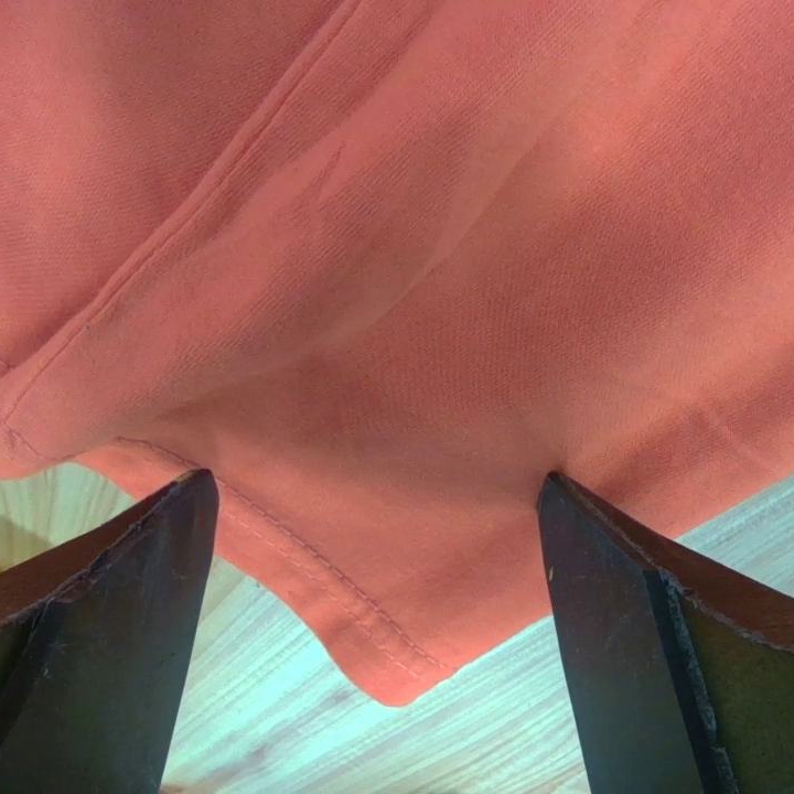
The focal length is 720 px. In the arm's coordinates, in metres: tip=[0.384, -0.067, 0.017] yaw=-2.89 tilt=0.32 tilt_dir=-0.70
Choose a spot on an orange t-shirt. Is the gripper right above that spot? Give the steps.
Orange t-shirt: pixel (385, 255)
Going straight down, the gripper lands at: (385, 474)
Error right in the picture ~ 0.000 m
Error up in the picture ~ 0.052 m
Picture right, in the arm's axes = (cos(yaw), sin(yaw)) = (cos(-2.89), sin(-2.89)) = (-0.969, -0.249)
Picture up, in the arm's axes = (-sin(yaw), cos(yaw)) = (0.249, -0.969)
Move = error right * picture right + error up * picture up = 0.000 * (-0.969, -0.249) + 0.052 * (0.249, -0.969) = (0.013, -0.050) m
New position = tip + move = (0.384, -0.067) + (0.013, -0.050) = (0.397, -0.117) m
Length of the move = sqrt(0.013**2 + (-0.050)**2) = 0.052 m
Lined up (within 0.02 m)? 0.052 >= 0.02, so no
